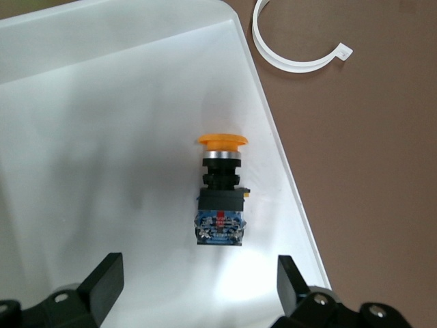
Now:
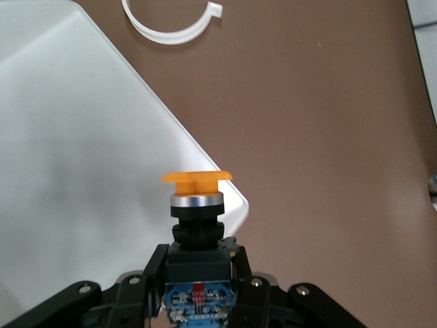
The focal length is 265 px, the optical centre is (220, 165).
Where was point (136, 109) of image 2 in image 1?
[252, 142]
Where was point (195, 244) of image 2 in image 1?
moved
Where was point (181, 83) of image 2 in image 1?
[279, 113]
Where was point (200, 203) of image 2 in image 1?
moved
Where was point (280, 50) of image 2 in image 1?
[395, 117]
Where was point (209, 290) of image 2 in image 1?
moved
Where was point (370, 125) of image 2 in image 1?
out of view
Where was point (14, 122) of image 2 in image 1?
[128, 109]
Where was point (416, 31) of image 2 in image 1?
out of view
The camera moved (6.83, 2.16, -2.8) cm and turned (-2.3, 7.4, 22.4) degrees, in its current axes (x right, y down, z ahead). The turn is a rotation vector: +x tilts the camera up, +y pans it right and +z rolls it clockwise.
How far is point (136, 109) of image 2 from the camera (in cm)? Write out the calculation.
Same point in image 1: (252, 142)
Lens distortion: small
With the camera's turn undone = (252, 142) rotated by (2.3, -7.4, -22.4) degrees = (205, 128)
Disparity in x = 205 - 136 = 69 px
Pixels from centre = 205 - 220 = -15 px
Depth = (focal length * move right - pixels from centre * move ahead) / disparity = (265 * 6.83 - (-15) * (-2.8)) / 69 = (1809.95 - 42) / 69 = 1767.95 / 69 = 25.6 cm
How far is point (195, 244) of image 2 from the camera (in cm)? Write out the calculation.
Same point in image 1: it moved, so can't triangulate
Depth by eye: about 13.3 cm
